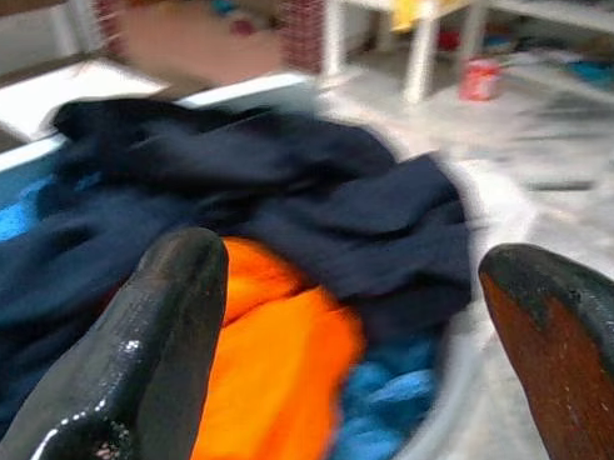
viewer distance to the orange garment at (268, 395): 26 cm
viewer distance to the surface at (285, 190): 42 cm
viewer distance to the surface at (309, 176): 44 cm
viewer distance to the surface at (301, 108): 56 cm
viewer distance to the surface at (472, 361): 33 cm
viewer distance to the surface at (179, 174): 36 cm
